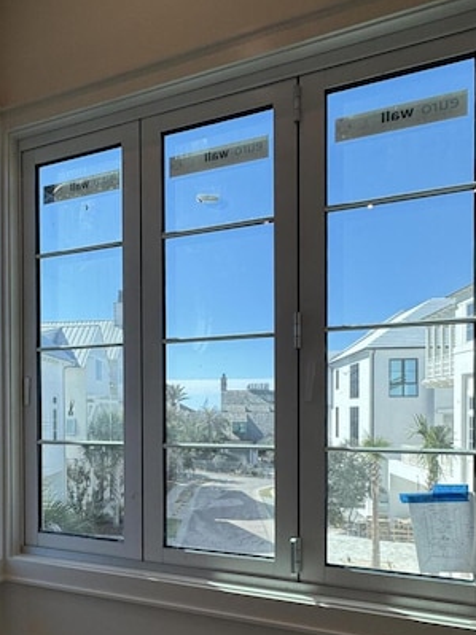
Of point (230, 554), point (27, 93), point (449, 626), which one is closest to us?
point (449, 626)

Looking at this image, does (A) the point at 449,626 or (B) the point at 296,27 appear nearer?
(A) the point at 449,626

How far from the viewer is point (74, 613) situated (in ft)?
6.39

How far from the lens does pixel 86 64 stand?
221 centimetres

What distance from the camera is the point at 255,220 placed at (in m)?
2.04

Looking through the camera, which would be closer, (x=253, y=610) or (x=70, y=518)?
(x=253, y=610)

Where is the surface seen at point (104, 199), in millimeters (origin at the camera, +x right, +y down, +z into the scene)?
(-524, -433, 2259)

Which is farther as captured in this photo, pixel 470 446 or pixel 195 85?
pixel 195 85

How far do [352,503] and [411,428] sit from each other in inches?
11.3

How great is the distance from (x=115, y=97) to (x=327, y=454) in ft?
4.70

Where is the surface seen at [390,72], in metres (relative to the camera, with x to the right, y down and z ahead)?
(0.42, -0.69, 1.96)

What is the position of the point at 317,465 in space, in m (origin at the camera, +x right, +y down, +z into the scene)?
(0.24, 0.48, 1.83)

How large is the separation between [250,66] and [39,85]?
82 centimetres

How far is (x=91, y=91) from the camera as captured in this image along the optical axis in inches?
86.5

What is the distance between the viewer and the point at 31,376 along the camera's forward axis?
2.25m

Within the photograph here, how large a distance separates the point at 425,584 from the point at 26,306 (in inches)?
68.6

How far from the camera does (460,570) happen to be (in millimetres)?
1691

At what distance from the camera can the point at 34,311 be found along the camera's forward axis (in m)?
2.29

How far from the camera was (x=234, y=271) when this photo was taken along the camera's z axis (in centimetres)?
204

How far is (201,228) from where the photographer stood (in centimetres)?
210

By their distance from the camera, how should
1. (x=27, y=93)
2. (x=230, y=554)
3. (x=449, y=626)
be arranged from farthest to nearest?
1. (x=27, y=93)
2. (x=230, y=554)
3. (x=449, y=626)

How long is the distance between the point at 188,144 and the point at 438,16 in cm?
80

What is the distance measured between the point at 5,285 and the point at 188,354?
0.81 meters
